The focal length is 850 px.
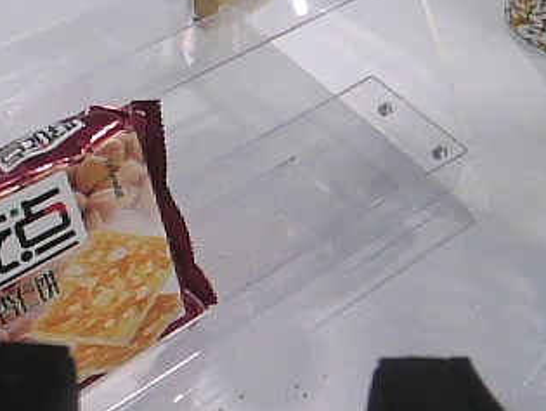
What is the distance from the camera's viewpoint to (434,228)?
48.2 cm

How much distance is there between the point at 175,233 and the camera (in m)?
0.387

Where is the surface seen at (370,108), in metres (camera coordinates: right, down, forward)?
(0.061, -0.062, 0.543)

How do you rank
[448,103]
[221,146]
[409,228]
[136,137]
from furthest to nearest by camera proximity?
[448,103], [221,146], [409,228], [136,137]

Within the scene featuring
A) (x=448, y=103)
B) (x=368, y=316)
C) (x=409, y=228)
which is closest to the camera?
(x=368, y=316)

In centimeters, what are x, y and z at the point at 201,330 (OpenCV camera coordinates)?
(-3.6, 6.3, 42.8)

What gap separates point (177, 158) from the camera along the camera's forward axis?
0.507m

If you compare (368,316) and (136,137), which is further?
(368,316)

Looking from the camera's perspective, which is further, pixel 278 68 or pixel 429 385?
pixel 278 68

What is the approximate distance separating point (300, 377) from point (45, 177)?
16.5 cm

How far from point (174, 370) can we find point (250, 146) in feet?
0.524

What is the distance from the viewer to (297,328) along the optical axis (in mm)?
433

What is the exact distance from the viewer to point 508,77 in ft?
1.861

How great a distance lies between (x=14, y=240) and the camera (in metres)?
0.324

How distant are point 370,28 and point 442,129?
10.5cm

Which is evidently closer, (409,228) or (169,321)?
(169,321)

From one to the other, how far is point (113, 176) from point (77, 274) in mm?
44

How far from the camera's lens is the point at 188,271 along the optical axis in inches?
15.77

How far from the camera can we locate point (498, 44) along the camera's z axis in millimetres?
589

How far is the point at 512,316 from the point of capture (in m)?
0.446

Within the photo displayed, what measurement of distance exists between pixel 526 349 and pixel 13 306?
0.829 ft

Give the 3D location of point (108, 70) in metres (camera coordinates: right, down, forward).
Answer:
(-0.071, -0.058, 0.363)

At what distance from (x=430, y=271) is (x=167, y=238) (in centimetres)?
15.6
